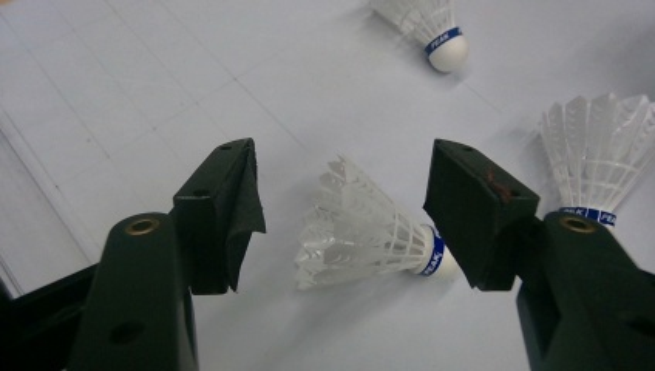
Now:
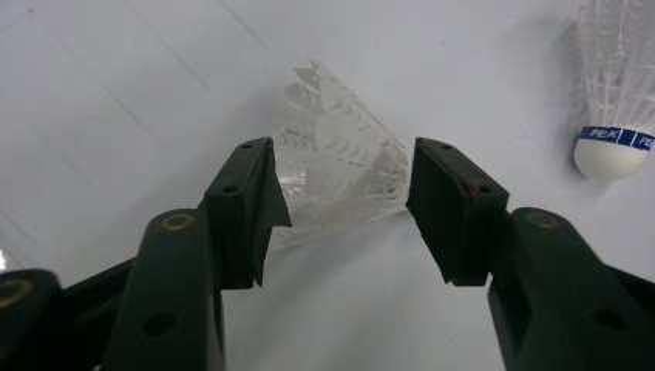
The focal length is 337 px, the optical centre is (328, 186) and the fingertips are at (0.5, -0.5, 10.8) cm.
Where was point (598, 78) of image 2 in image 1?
[567, 173]
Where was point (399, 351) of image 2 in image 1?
out of view
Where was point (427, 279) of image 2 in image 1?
[437, 335]
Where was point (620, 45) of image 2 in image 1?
[568, 147]
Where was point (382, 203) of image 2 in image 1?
[394, 260]
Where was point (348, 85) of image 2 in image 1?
[364, 171]
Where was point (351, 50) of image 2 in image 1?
[369, 151]
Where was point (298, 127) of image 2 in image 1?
[328, 205]
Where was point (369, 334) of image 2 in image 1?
out of view
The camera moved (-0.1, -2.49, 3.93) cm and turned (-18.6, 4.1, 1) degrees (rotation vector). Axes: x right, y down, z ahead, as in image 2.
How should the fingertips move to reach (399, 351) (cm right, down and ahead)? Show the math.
Same point in image 1: out of view, so can't triangulate
Depth ~ 14.5 cm
Right of the camera = (x - centre x) * depth / focal length = (399 - 328) * 14.5 / 337 = 3.1 cm
Down from the camera = (y - centre y) * depth / focal length = (351 - 186) * 14.5 / 337 = 7.1 cm
From the fingertips = (right, down, depth) - fingertips = (3.1, 7.1, 14.5) - (0.5, -0.5, 10.8) = (2.6, 7.6, 3.7) cm
Between the fingers? no
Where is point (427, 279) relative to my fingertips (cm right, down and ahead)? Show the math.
Same point in image 1: (437, 335)
Lens distortion: small
Corrected for the turn = (437, 335) rotated by (18.6, -4.1, -1) degrees = (405, 214)
Disparity in y = 214 - 279 = -65 px
Pixels from centre = 214 - 186 = 28 px
Depth = (focal length * move down - pixels from centre * move ahead) / disparity = (337 * (-2.49) - 28 * 3.93) / (-65) = (-839.13 - 110.04) / (-65) = -949.17 / (-65) = 14.6 cm
Right of the camera = (x - centre x) * depth / focal length = (427 - 328) * 14.6 / 337 = 4.3 cm
Down from the camera = (y - centre y) * depth / focal length = (279 - 186) * 14.6 / 337 = 4.0 cm
From the fingertips = (right, down, depth) - fingertips = (4.3, 4.0, 14.6) - (0.5, -0.5, 10.8) = (3.8, 4.5, 3.8) cm
Between the fingers? no
